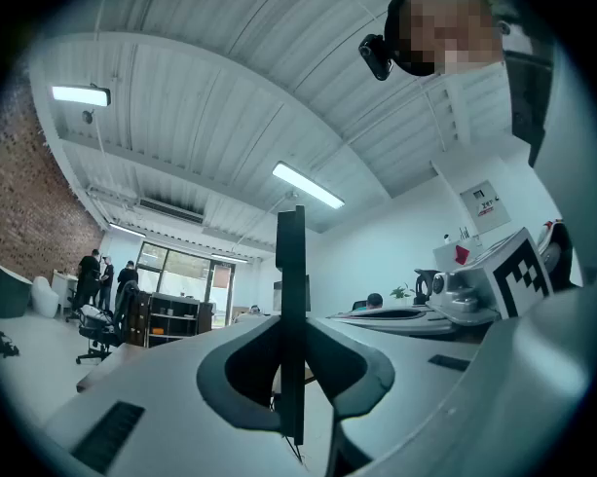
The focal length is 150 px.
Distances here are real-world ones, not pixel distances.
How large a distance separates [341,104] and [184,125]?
1923 millimetres

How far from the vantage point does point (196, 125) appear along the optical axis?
132.1cm

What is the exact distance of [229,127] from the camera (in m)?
1.441

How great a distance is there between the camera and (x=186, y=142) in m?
1.480

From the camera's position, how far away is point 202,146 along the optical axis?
5.189 ft

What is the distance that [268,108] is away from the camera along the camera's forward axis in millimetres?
1319

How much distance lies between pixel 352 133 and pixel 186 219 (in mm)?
3483

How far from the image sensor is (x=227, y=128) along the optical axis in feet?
4.737

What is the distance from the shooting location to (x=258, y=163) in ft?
6.395

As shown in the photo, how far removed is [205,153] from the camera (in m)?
1.681

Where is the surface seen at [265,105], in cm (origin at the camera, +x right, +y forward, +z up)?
(-36.4, 128.5, 149.1)

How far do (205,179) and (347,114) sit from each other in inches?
89.51

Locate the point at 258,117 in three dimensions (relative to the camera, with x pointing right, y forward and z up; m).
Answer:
(-0.461, 1.394, 1.422)

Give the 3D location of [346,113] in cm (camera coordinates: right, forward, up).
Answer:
(56.8, 137.9, 147.8)

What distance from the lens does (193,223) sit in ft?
9.318

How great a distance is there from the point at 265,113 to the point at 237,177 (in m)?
1.082
